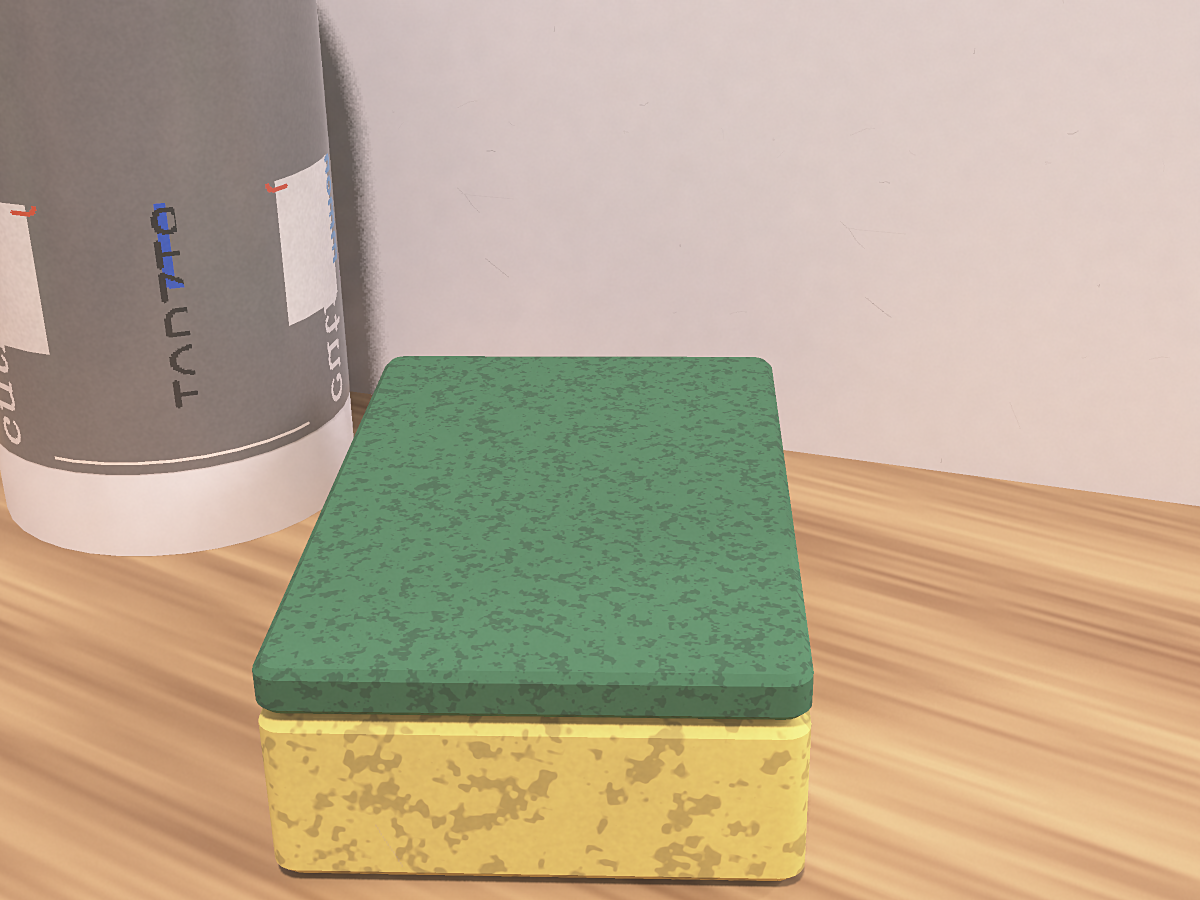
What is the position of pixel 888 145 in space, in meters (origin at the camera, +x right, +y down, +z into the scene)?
(0.049, -0.051, 0.273)

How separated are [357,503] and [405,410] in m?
0.032

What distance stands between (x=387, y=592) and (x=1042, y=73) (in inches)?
5.48

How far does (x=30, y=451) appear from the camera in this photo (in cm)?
26.7

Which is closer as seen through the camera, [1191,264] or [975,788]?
[975,788]

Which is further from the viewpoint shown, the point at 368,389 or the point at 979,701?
the point at 368,389

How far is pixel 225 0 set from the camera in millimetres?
240

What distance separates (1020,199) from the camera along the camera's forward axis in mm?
269

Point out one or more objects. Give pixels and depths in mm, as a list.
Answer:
- sponge (547,630): 188 mm

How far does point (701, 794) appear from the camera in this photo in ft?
0.608

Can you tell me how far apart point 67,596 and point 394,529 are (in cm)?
7.4

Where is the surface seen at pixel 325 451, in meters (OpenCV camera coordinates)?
(-0.048, 0.000, 0.282)

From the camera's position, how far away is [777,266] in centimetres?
28.9

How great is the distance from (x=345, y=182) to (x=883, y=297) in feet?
0.347

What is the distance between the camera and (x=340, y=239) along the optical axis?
0.319 m

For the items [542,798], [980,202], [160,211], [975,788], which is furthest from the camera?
[980,202]

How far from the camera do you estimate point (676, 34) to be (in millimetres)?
278

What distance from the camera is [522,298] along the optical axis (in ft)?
1.016
